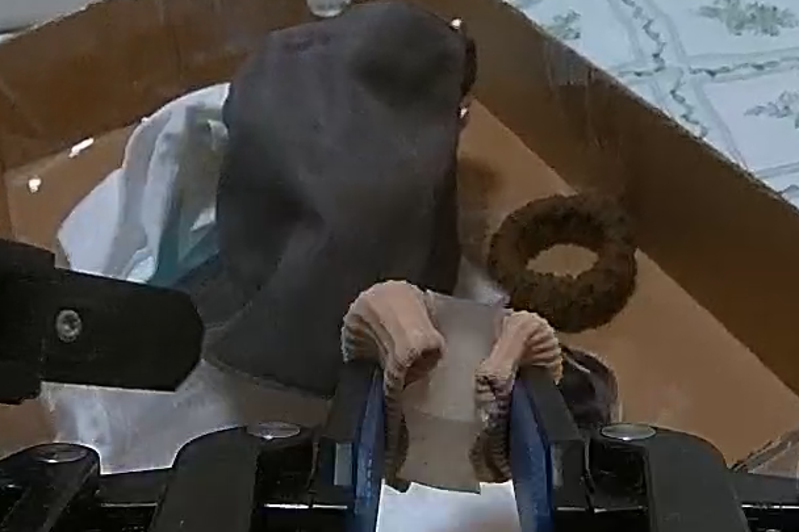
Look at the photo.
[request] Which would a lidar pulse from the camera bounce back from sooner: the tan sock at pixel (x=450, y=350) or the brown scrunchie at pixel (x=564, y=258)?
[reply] The tan sock.
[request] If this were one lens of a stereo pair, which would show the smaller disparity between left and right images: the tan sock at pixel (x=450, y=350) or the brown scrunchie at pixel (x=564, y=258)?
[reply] The brown scrunchie.
